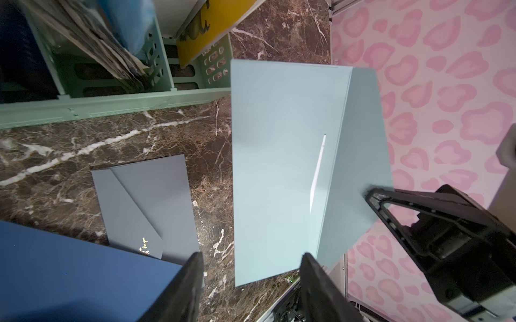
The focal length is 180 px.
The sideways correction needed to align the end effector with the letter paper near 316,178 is 7 cm right.
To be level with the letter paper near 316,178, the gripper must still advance 10 cm.
